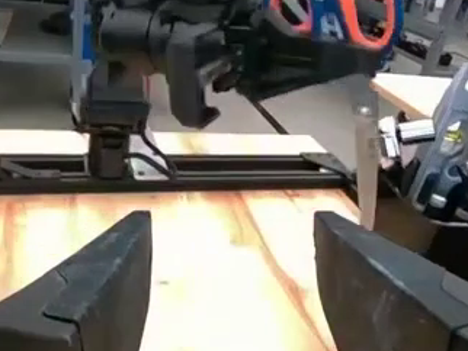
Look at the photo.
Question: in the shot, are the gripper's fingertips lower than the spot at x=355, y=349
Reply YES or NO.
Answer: NO

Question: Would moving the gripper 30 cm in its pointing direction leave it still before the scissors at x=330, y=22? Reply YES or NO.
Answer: NO

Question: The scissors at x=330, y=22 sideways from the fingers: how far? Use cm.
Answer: 7.9 cm right

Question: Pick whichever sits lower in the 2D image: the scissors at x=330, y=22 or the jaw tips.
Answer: The jaw tips

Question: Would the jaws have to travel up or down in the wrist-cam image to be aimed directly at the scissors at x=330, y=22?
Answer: Up

